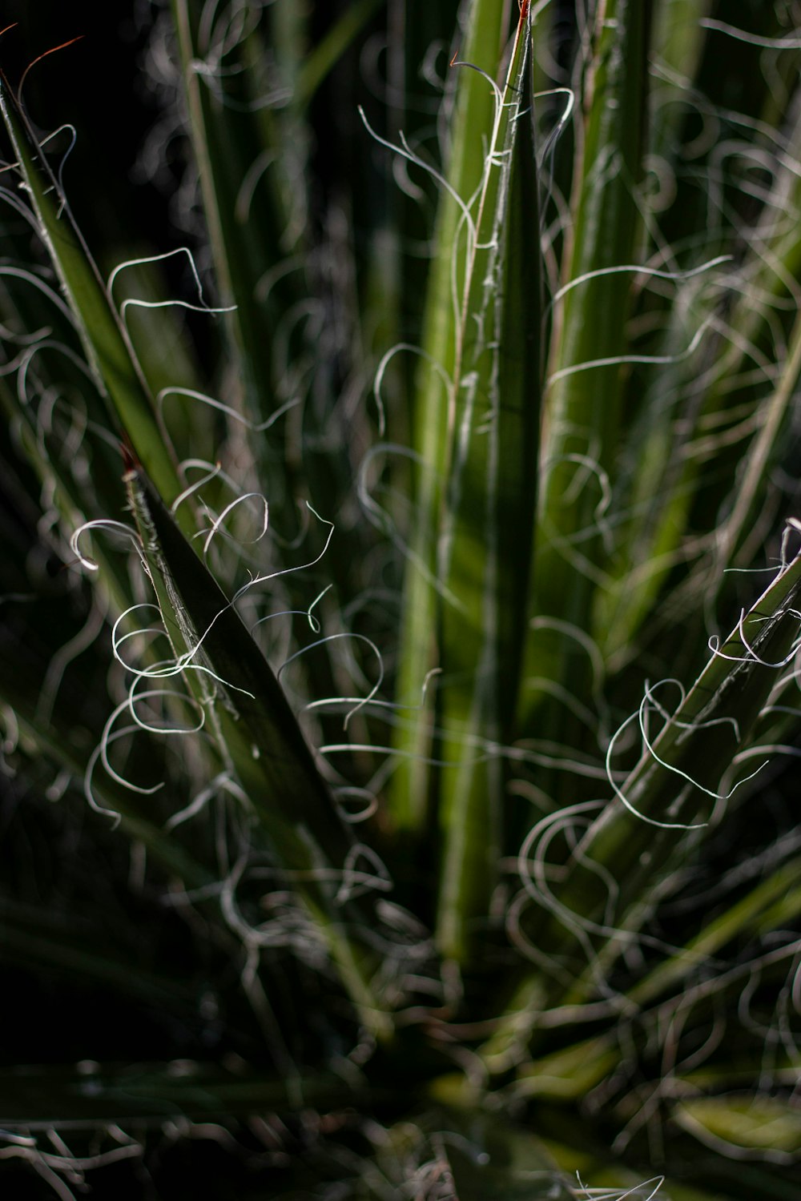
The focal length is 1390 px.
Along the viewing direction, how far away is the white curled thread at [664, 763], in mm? 391 mm
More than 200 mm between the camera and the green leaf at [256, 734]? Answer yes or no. yes
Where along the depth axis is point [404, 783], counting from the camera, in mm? 527 mm
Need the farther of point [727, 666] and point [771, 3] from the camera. point [771, 3]
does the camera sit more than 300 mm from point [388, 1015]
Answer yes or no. yes
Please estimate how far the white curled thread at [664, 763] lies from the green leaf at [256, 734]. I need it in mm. 116 mm
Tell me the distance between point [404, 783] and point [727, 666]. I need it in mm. 189 mm
